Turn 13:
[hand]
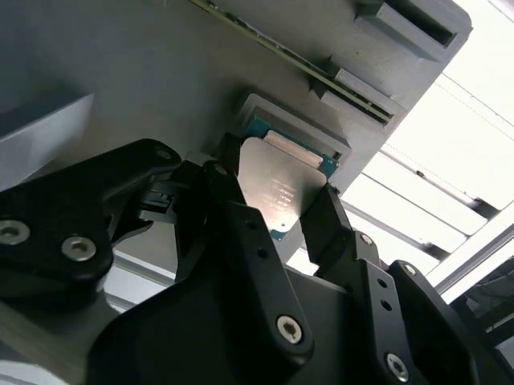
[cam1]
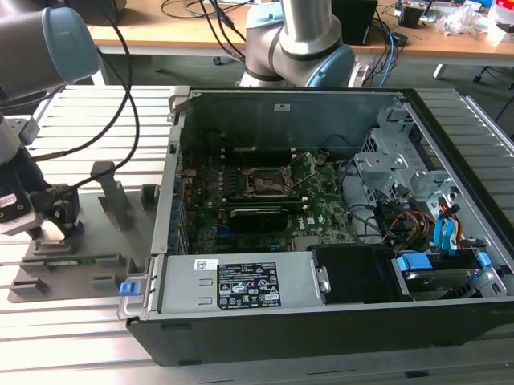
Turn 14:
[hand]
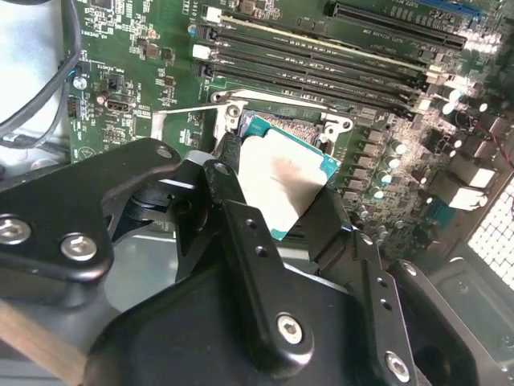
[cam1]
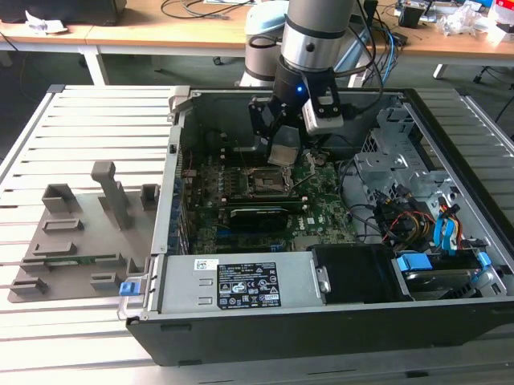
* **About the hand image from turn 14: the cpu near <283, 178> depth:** 14.4 centimetres.
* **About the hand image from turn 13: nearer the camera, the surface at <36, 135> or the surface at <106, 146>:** The surface at <36, 135>.
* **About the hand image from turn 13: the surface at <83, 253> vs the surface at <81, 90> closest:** The surface at <83, 253>.
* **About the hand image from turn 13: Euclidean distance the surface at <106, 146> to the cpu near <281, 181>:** 9.7 centimetres.
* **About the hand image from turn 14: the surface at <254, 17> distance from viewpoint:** 19.2 centimetres.
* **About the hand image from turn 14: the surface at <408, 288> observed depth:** 10.6 centimetres.
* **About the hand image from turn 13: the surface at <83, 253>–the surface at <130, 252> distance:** 15.5 centimetres.
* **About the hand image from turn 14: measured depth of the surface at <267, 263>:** 7.5 centimetres.
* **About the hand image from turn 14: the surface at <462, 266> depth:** 24.7 centimetres.
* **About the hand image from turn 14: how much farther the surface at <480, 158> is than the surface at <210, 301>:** 17.0 centimetres.
